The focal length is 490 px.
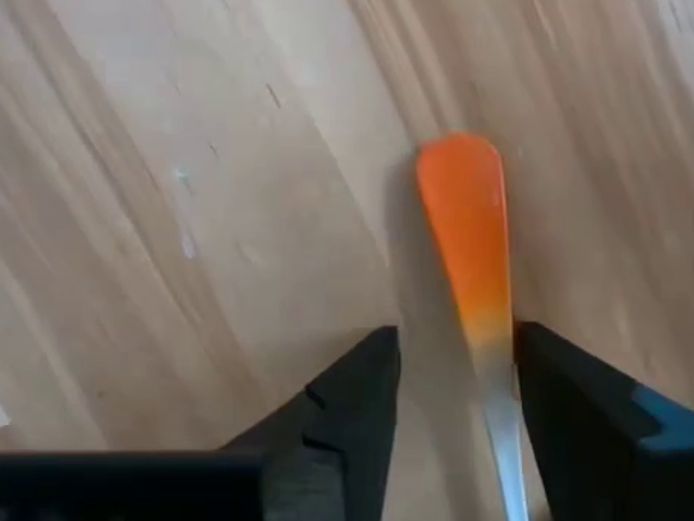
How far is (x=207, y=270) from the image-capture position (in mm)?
104

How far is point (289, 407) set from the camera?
0.069m

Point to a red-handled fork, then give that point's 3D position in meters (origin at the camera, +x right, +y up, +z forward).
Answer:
(469, 232), at (0.024, 0.006, 0.095)

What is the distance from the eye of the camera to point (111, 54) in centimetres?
9.9

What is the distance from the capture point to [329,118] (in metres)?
0.099

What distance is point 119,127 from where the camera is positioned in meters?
0.101

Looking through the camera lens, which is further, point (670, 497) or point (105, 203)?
point (105, 203)

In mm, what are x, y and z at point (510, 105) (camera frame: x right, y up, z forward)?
(33, 31, 97)

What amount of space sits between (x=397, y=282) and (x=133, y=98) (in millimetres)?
62

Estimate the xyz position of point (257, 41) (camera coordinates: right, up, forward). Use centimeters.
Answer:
(-1.7, 4.2, 9.7)

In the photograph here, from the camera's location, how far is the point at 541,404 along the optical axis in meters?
0.083

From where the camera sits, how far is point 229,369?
0.106 meters

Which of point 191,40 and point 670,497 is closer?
point 670,497

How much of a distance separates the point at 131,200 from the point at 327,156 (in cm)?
3.9

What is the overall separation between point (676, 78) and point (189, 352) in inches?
4.55

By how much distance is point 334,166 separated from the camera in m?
0.100

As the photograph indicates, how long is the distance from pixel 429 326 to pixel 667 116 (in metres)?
0.066
